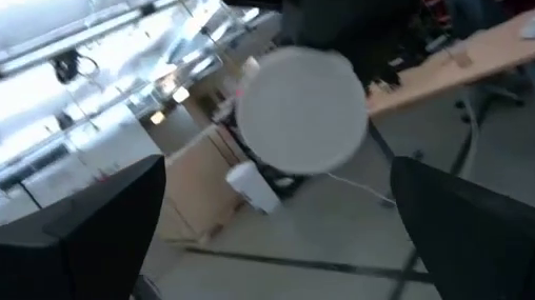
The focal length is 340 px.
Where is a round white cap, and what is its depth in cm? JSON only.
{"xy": [301, 111], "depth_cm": 11.5}
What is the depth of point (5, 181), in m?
4.373
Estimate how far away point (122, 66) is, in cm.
508.2
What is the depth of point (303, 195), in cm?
388.9
